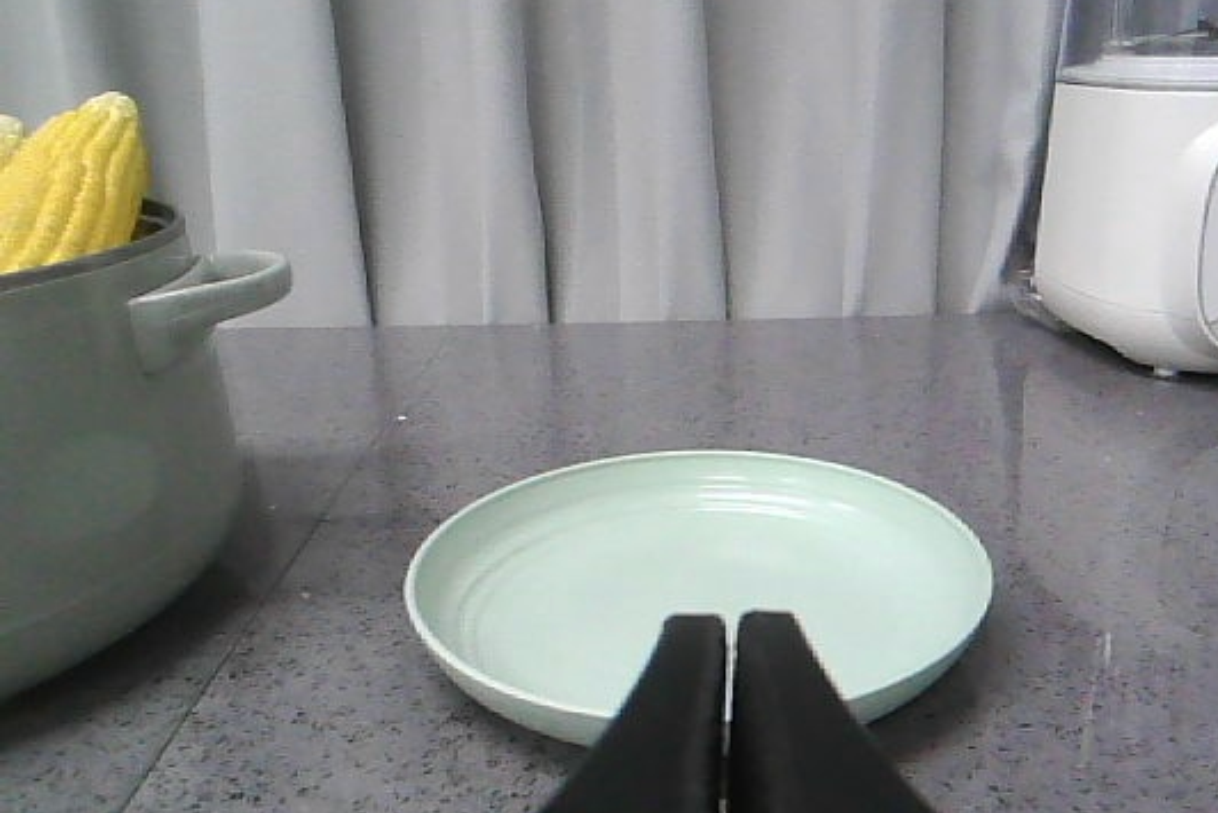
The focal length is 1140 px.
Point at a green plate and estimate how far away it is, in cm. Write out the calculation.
Location: (541, 592)
Opposite edges: (409, 615), (989, 568)
Apparent size = √((989 - 409)² + (615 - 568)²) = 582 px
Physical size ≈ 19.1 cm
Depth = focal length · physical size / apparent size = 1140 · 19.1 / 582 = 37.4 cm
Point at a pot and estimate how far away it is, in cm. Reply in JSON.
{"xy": [120, 454], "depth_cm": 35.5}
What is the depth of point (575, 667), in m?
0.368
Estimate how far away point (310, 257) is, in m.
0.792
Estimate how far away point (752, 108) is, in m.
0.794
